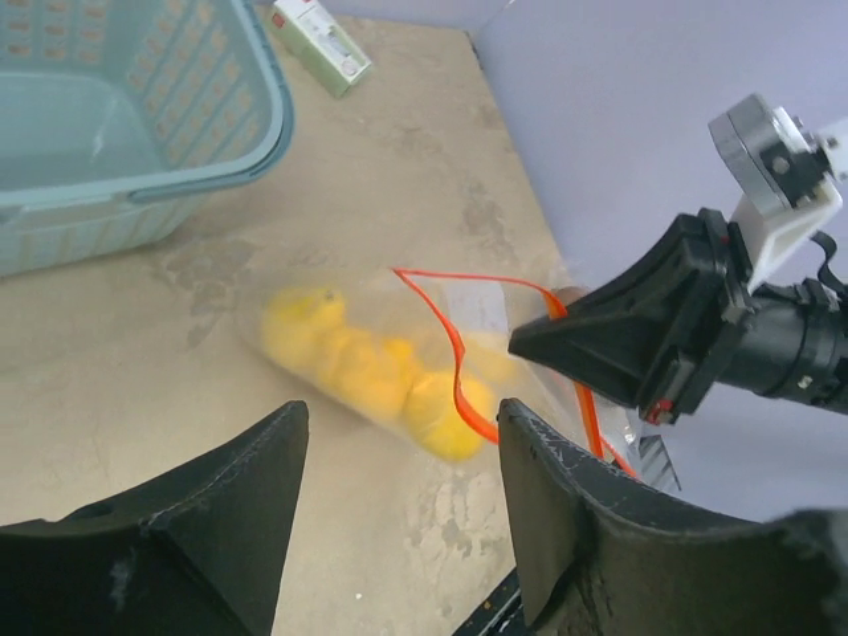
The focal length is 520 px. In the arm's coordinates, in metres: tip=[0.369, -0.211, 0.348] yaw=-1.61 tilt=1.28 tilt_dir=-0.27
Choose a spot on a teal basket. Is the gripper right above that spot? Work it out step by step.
Teal basket: pixel (142, 106)
Spot straight below the gripper: (152, 479)
Error right in the image ≈ -0.069 m
Error up in the image ≈ 0.302 m
Image right, in the arm's axes = (cos(yaw), sin(yaw)) = (cos(-1.61), sin(-1.61)) = (-0.039, -0.999)
Image up, in the arm's axes = (-sin(yaw), cos(yaw)) = (0.999, -0.039)
Move = error right × image right + error up × image up = -0.069 × (-0.039, -0.999) + 0.302 × (0.999, -0.039) = (0.304, 0.057) m
New position = tip + move = (0.369, -0.211) + (0.304, 0.057) = (0.673, -0.154) m
Distance to move = √(0.304² + 0.057²) = 0.309 m
Lined up (within 0.02 m)? 0.309 ≥ 0.02, so no
